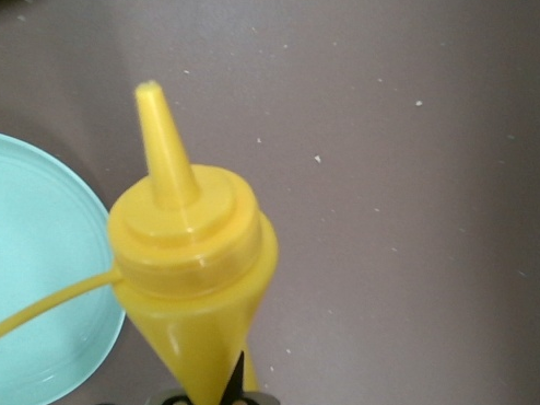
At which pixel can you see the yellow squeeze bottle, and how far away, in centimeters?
(x=188, y=275), 13 centimetres
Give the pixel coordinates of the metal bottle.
not in frame
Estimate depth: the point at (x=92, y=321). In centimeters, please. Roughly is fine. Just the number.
30
